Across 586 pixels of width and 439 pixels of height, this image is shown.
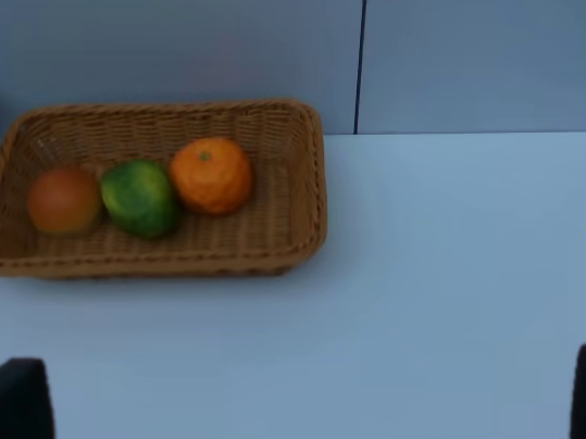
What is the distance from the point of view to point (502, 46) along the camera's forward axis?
582 millimetres

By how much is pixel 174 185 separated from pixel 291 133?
0.12 m

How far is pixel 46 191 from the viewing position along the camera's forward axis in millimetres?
560

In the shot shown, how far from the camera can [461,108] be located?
0.64 metres

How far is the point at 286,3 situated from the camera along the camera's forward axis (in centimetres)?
54.5

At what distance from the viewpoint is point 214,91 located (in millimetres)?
626

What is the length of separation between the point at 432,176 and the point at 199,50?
249 mm

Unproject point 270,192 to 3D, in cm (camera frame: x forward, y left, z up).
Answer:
(62.9, 2.2, 2.5)

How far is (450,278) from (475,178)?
0.12 m

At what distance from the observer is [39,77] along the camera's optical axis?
0.61 m

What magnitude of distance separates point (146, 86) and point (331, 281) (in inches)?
9.90

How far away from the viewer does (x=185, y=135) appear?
2.070 feet

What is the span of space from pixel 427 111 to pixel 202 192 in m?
0.24

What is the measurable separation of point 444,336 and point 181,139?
0.30 m

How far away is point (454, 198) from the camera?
24.62 inches

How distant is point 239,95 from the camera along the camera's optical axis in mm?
629

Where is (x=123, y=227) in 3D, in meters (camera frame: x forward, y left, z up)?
(0.566, 0.145, -0.007)

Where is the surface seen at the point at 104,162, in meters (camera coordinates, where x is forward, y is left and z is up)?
(0.650, 0.184, 0.056)
